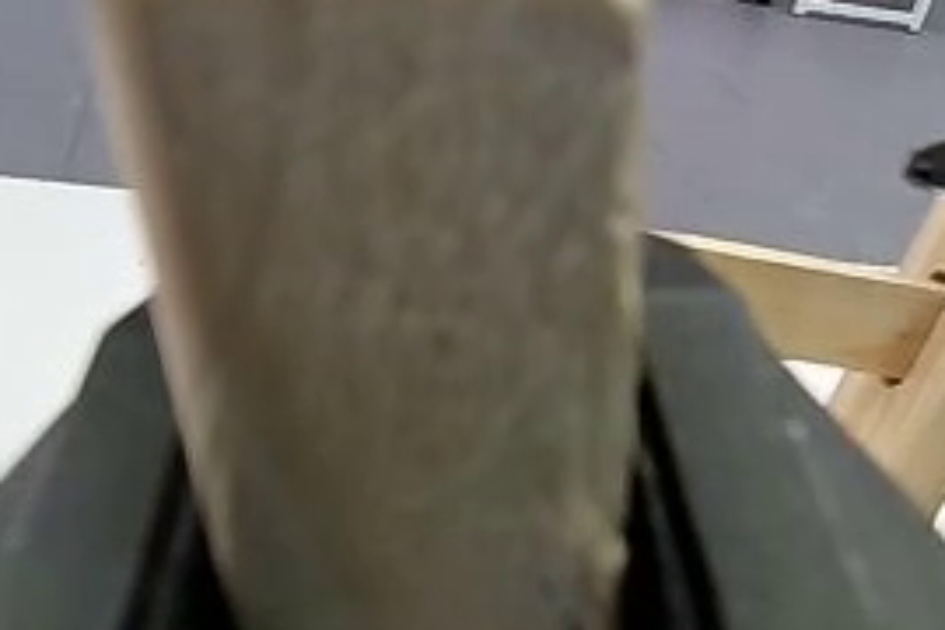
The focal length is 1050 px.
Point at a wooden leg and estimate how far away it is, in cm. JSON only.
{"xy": [369, 71], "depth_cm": 5.4}
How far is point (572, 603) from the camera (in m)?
0.062
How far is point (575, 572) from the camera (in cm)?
6.1
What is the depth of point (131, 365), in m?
0.071
